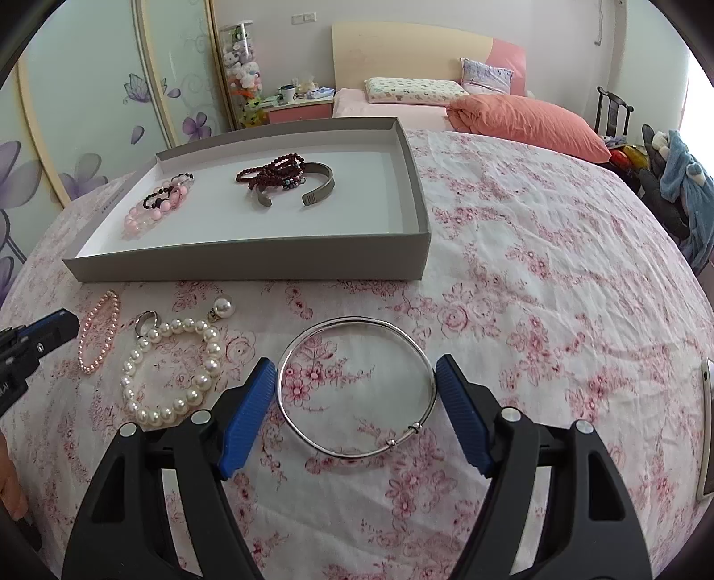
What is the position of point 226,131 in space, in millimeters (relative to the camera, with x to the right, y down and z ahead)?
(-1028, -1244, 1734)

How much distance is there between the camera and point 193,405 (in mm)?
109

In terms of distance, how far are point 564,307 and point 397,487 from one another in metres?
0.141

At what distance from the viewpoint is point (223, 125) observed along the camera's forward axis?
168.2 cm

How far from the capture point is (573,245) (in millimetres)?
172

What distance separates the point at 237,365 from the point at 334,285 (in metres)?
0.069

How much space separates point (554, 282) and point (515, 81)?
90.76 inches

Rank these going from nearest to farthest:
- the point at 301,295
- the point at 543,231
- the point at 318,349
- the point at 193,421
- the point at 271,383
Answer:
the point at 193,421, the point at 271,383, the point at 318,349, the point at 301,295, the point at 543,231

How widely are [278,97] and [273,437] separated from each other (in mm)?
2113

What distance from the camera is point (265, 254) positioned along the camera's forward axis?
139mm

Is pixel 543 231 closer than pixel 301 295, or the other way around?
pixel 301 295

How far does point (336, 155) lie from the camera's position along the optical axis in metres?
0.258

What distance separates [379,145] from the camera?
0.266 meters

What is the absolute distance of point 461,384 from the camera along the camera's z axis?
0.295 feet

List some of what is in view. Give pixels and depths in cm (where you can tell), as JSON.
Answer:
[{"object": "pink bracelet", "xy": [99, 333]}, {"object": "floral bedspread", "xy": [558, 290], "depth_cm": 14.5}, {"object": "silver bangle", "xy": [357, 386]}, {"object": "cuff", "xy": [319, 183], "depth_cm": 22.2}]

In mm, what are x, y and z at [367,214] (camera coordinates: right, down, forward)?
(8, -54, 193)

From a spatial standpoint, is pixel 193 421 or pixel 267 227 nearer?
pixel 193 421

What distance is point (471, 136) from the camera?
306 millimetres
